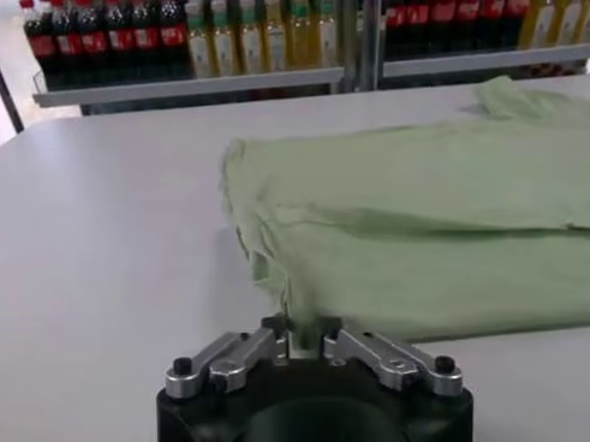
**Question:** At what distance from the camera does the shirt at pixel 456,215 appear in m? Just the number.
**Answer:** 0.333

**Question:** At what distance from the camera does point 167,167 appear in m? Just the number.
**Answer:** 0.465

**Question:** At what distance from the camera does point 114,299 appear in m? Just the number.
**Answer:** 0.278

